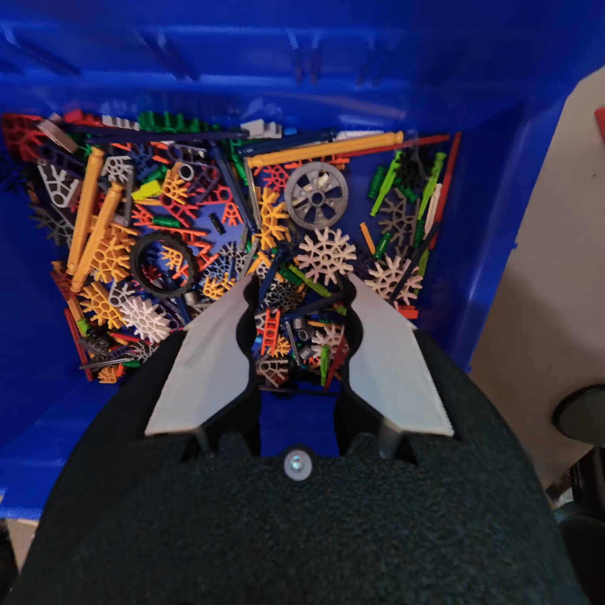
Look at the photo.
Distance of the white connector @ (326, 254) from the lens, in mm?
165 mm from the camera.
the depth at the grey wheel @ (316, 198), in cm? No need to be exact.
It's 16 cm away.
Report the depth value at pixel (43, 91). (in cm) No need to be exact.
Somewhere near 11 cm.
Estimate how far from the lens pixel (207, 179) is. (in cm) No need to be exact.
Roughly 15 cm from the viewpoint.
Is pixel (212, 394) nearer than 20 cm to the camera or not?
Yes.
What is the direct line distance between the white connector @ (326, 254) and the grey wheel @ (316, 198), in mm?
About 35 mm.
